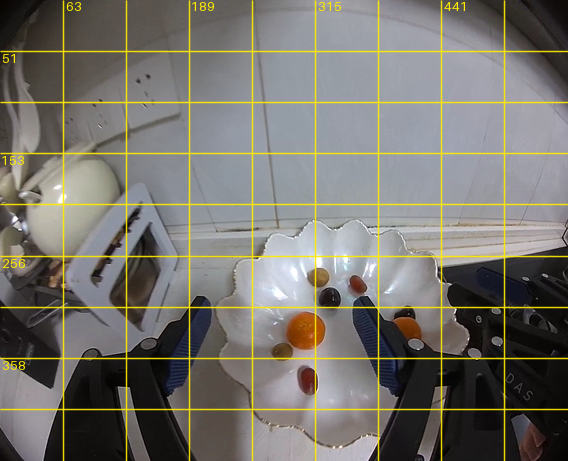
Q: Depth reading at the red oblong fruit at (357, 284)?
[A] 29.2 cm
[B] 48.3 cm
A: A
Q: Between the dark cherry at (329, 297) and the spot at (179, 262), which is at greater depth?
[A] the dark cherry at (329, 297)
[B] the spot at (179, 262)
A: B
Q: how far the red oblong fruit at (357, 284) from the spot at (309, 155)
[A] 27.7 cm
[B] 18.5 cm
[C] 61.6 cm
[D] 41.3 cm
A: B
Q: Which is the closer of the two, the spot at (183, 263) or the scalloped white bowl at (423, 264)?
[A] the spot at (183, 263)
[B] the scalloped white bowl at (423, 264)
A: B
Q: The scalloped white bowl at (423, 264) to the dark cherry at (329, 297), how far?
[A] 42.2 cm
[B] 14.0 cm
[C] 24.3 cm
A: B
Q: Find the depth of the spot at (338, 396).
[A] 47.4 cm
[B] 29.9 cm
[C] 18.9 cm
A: C
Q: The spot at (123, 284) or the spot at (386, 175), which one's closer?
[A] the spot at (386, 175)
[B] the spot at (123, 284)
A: B
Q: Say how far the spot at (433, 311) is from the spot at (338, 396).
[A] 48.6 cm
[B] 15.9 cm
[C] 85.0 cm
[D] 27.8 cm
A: B
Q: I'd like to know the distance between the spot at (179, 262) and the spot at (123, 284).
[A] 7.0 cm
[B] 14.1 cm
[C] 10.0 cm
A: B
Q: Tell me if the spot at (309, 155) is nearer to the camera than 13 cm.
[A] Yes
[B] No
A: B
